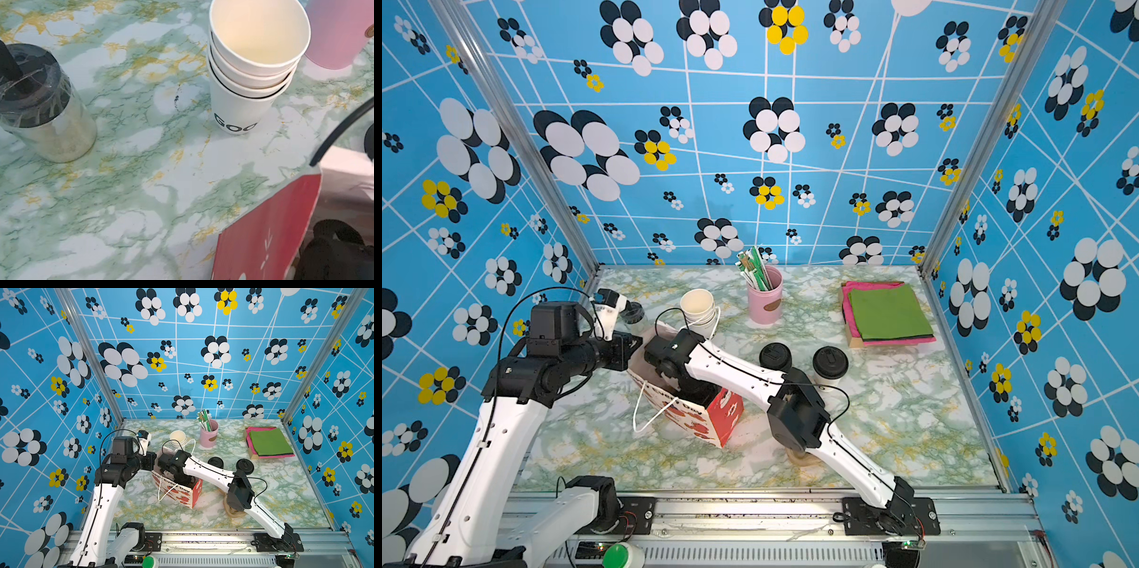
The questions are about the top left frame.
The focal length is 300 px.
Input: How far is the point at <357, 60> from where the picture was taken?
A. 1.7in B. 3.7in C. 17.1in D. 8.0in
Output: C
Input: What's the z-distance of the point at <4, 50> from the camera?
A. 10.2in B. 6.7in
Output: A
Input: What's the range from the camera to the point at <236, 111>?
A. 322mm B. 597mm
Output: A
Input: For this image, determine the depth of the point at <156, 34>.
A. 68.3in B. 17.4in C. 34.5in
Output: B
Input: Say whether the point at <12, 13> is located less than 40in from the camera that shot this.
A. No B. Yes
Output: B
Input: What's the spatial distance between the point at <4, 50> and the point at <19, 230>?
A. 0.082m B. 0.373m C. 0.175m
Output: C
